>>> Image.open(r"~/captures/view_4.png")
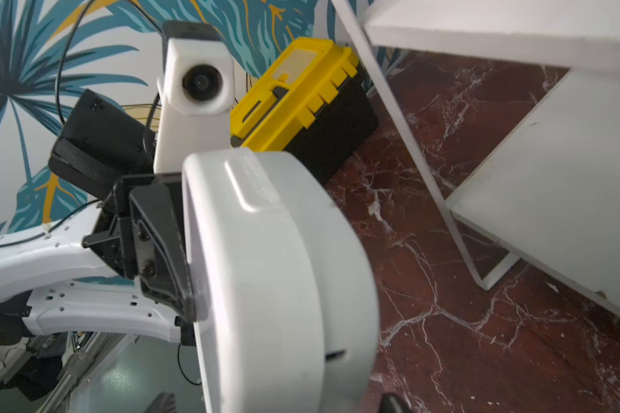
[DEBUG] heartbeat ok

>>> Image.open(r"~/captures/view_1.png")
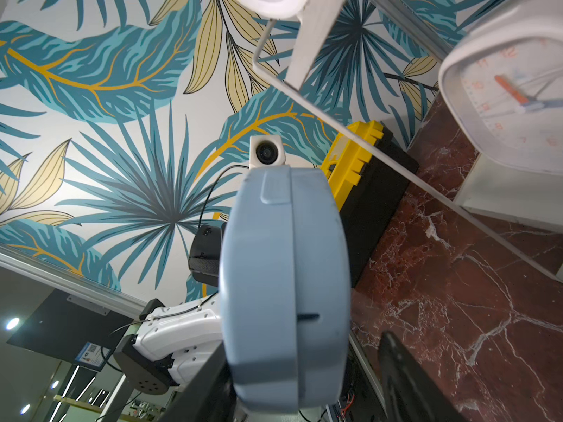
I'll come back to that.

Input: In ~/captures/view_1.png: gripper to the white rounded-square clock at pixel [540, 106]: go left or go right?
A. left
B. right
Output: B
